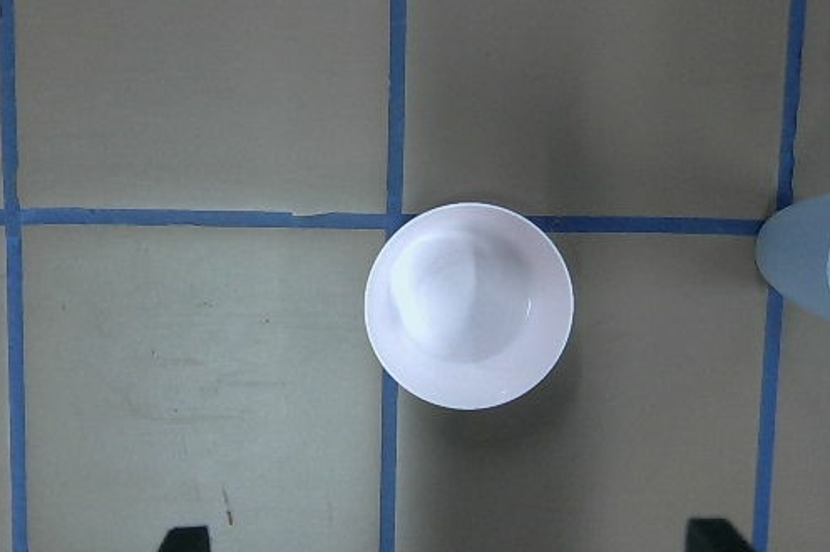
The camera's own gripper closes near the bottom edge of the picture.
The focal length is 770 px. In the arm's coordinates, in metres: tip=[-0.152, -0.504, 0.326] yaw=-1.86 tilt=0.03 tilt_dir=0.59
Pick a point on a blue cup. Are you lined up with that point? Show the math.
Blue cup: pixel (819, 256)
Going straight down, the gripper lands at: (415, 306)
Offset right in the picture ≈ 0.203 m
Offset up in the picture ≈ 0.037 m
Picture right, in the arm's axes = (cos(yaw), sin(yaw)) = (cos(-1.86), sin(-1.86)) = (-0.285, -0.958)
Picture up, in the arm's axes = (-sin(yaw), cos(yaw)) = (0.958, -0.285)
Move = offset right · picture right + offset up · picture up = 0.203 · (-0.285, -0.958) + 0.037 · (0.958, -0.285) = (-0.022, -0.205) m
New position = tip + move = (-0.152, -0.504) + (-0.022, -0.205) = (-0.174, -0.709) m
Length of the move = √((-0.022)² + (-0.205)²) = 0.206 m
Lined up (within 0.02 m)? 0.206 ≥ 0.02, so no
